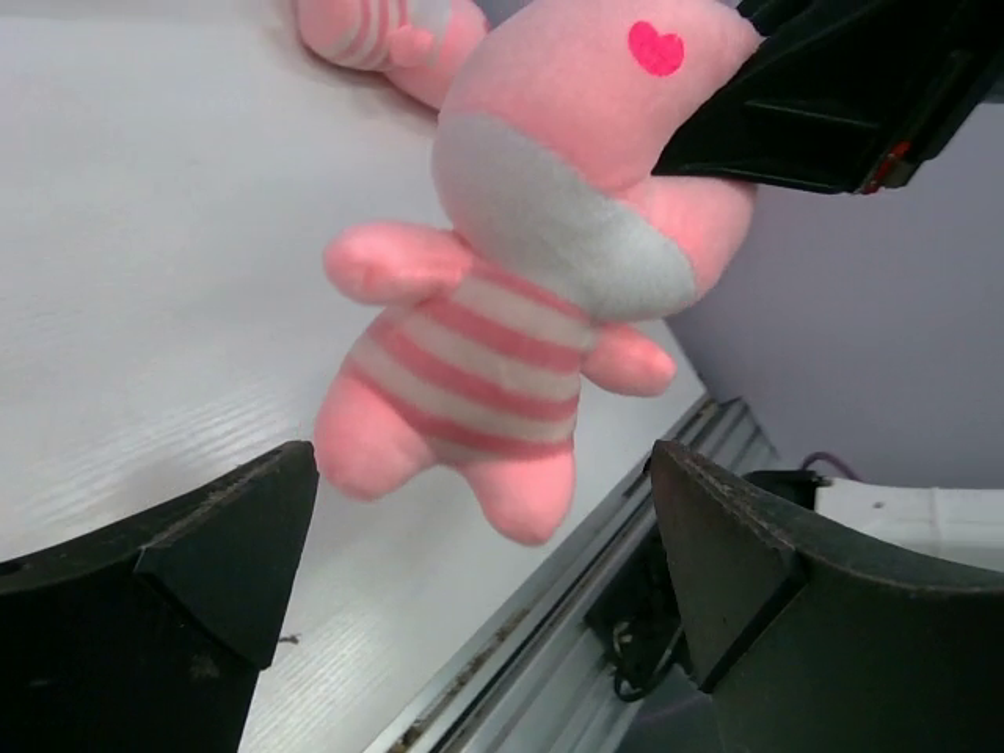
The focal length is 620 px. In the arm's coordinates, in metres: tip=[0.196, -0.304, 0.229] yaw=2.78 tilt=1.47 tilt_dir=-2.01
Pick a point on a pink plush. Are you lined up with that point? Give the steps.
Pink plush: pixel (570, 247)
Where the gripper would land if lowered straight down: (213, 608)
Gap right in the picture ≈ 0.017 m
Gap up in the picture ≈ 0.065 m
Picture right, in the arm's axes = (cos(yaw), sin(yaw)) = (cos(2.78), sin(2.78)) = (-0.935, 0.354)
Picture up, in the arm's axes = (-sin(yaw), cos(yaw)) = (-0.354, -0.935)
Move = gap right × picture right + gap up × picture up = 0.017 × (-0.935, 0.354) + 0.065 × (-0.354, -0.935) = (-0.039, -0.055) m
Goal = tip + move = (0.196, -0.304) + (-0.039, -0.055) = (0.157, -0.359) m
Length of the move = √((-0.039)² + (-0.055)²) = 0.067 m
Lined up (within 0.02 m)? 0.067 ≥ 0.02, so no
